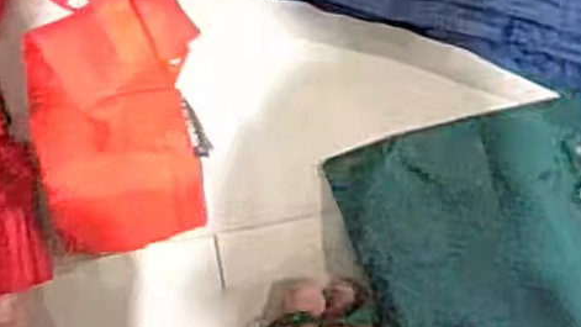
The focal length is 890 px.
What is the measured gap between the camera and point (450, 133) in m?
0.622

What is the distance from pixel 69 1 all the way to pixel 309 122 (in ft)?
0.584

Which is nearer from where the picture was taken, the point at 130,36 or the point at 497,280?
the point at 130,36

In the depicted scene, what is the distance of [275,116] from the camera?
60.7 centimetres

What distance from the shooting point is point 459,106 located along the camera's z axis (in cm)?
61.9

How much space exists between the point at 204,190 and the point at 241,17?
0.390 feet

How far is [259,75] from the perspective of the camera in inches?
23.75

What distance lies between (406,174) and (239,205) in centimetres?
11.6

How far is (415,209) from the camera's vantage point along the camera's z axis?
0.622 metres

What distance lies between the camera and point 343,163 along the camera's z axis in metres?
0.613

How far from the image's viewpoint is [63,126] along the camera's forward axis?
0.550 meters

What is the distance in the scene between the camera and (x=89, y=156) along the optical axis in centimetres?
55.6

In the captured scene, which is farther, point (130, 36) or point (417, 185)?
point (417, 185)

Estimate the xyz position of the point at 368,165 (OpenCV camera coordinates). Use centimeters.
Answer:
(5.3, 0.2, 61.5)

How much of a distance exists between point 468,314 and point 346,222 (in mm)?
109

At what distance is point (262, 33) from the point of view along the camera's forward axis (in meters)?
0.601

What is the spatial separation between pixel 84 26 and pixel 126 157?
0.283 feet

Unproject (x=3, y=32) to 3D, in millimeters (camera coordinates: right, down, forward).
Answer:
(-185, -84, 564)

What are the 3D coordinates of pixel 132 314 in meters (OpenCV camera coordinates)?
(-0.106, 0.101, 0.604)

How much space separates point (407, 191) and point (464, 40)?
112 mm

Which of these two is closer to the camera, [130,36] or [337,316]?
[130,36]
